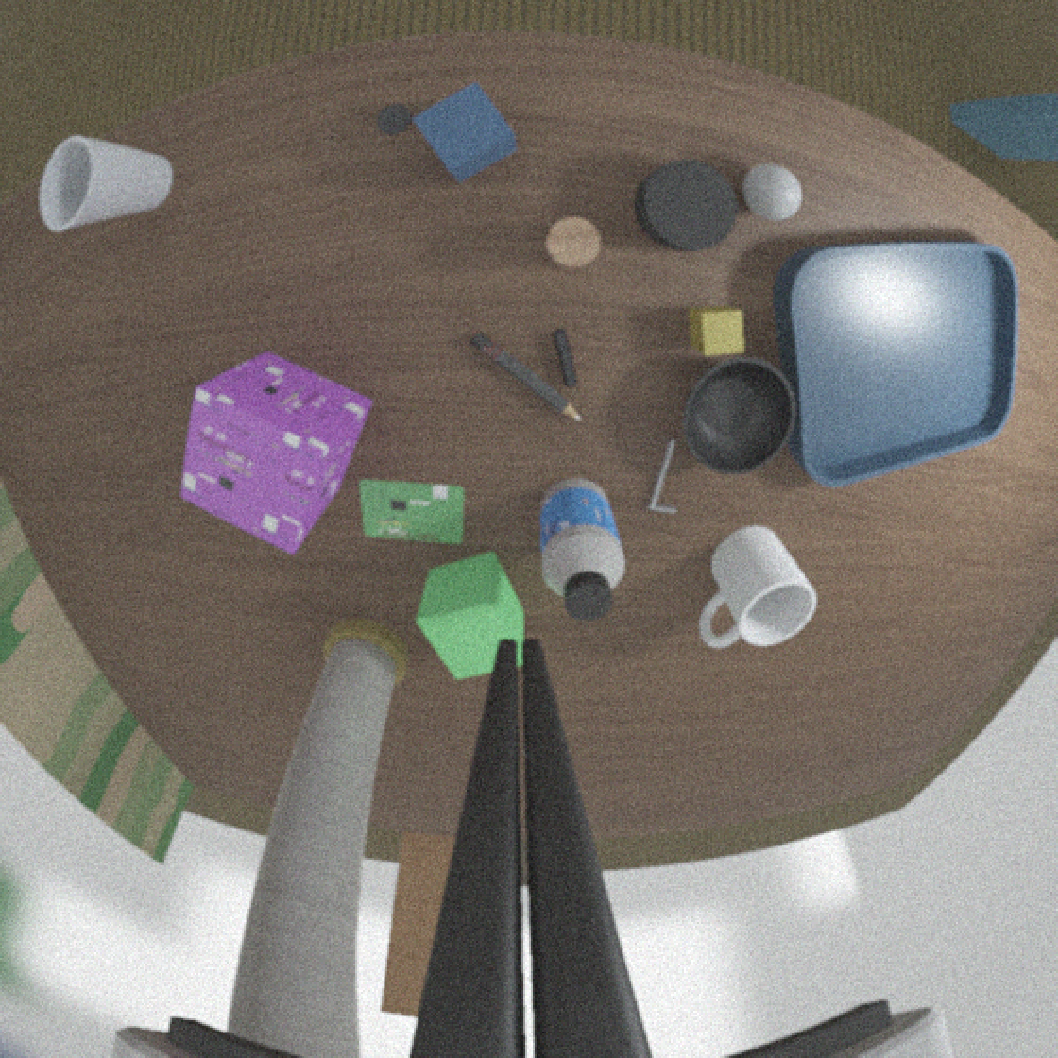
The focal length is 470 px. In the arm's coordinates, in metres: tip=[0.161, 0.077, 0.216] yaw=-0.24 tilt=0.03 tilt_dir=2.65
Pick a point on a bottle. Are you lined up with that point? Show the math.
Bottle: at (580, 548)
Going straight down, the gripper lands at: (526, 385)
Error right in the picture ≈ 0.034 m
Error up in the picture ≈ -0.081 m
Picture right, in the arm's axes = (cos(yaw), sin(yaw)) = (cos(-0.24), sin(-0.24)) = (0.971, -0.238)
Picture up, in the arm's axes = (-sin(yaw), cos(yaw)) = (0.238, 0.971)
Move = error right × picture right + error up × picture up = 0.034 × (0.971, -0.238) + (-0.081) × (0.238, 0.971) = (0.014, -0.087) m
Target = tip + move = (0.161, 0.077) + (0.014, -0.087) = (0.175, -0.010) m
Length of the move = √(0.014² + (-0.087)²) = 0.088 m
Lined up (within 0.02 m)? 0.088 ≥ 0.02, so no
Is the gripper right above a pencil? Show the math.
Pencil: at (522, 375)
Going straight down, the gripper lands at: (526, 385)
Error right in the picture ≈ -0.002 m
Error up in the picture ≈ 0.009 m
Picture right, in the arm's axes = (cos(yaw), sin(yaw)) = (cos(-0.24), sin(-0.24)) = (0.971, -0.238)
Picture up, in the arm's axes = (-sin(yaw), cos(yaw)) = (0.238, 0.971)
Move = error right × picture right + error up × picture up = -0.002 × (0.971, -0.238) + 0.009 × (0.238, 0.971) = (0.000, 0.009) m
Target = tip + move = (0.161, 0.077) + (0.000, 0.009) = (0.161, 0.086) m
Length of the move = √(0.000² + 0.009²) = 0.009 m
Lined up (within 0.02 m)? 0.009 < 0.02, so yes
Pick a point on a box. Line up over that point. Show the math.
Box: at (271, 446)
Going straight down, the gripper lands at: (526, 385)
Error right in the picture ≈ -0.149 m
Error up in the picture ≈ -0.006 m
Picture right, in the arm's axes = (cos(yaw), sin(yaw)) = (cos(-0.24), sin(-0.24)) = (0.971, -0.238)
Picture up, in the arm's axes = (-sin(yaw), cos(yaw)) = (0.238, 0.971)
Move = error right × picture right + error up × picture up = -0.149 × (0.971, -0.238) + (-0.006) × (0.238, 0.971) = (-0.146, 0.030) m
Target = tip + move = (0.161, 0.077) + (-0.146, 0.030) = (0.015, 0.107) m
Length of the move = √((-0.146)² + 0.030²) = 0.149 m
Already lined up (within 0.02 m)? 0.149 ≥ 0.02, so no
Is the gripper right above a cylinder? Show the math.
Cylinder: at (573, 242)
Going straight down, the gripper lands at: (526, 385)
Error right in the picture ≈ 0.027 m
Error up in the picture ≈ 0.098 m
Picture right, in the arm's axes = (cos(yaw), sin(yaw)) = (cos(-0.24), sin(-0.24)) = (0.971, -0.238)
Picture up, in the arm's axes = (-sin(yaw), cos(yaw)) = (0.238, 0.971)
Move = error right × picture right + error up × picture up = 0.027 × (0.971, -0.238) + 0.098 × (0.238, 0.971) = (0.050, 0.089) m
Target = tip + move = (0.161, 0.077) + (0.050, 0.089) = (0.211, 0.166) m
Length of the move = √(0.050² + 0.089²) = 0.102 m
Lined up (within 0.02 m)? 0.102 ≥ 0.02, so no
